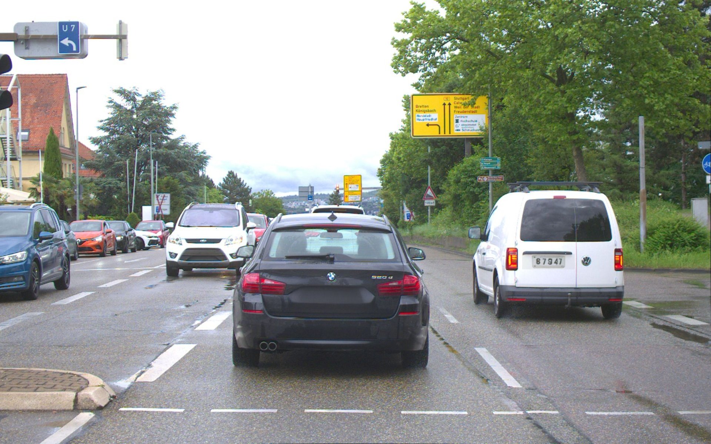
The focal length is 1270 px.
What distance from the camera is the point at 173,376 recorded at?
11486 mm

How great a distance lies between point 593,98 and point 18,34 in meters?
20.7

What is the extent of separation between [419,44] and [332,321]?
35.3m

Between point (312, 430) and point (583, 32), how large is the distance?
31.7 meters

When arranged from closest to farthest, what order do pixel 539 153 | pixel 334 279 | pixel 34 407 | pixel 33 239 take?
pixel 34 407 < pixel 334 279 < pixel 33 239 < pixel 539 153

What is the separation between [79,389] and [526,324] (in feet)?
27.3

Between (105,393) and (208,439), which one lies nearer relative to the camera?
(208,439)

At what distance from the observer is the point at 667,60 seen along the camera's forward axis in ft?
137

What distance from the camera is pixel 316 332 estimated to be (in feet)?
35.2

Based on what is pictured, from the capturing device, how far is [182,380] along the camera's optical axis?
11161mm

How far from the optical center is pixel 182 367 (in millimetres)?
12049

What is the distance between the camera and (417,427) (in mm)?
8921

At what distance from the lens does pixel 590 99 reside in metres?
42.7

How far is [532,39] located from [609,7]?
21.0ft

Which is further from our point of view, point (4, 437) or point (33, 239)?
point (33, 239)

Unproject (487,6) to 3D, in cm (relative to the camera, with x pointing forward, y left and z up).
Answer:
(4134, -439, 682)

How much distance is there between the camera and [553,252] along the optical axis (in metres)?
16.7

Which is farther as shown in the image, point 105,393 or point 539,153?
point 539,153

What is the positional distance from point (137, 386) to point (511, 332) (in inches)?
250

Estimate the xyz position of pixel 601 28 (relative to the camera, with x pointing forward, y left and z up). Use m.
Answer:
(39.33, -7.70, 5.82)

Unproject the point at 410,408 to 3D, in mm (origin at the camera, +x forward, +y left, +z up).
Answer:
(9968, -447, -1494)

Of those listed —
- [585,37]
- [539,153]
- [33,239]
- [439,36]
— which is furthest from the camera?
[539,153]

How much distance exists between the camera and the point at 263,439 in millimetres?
8436
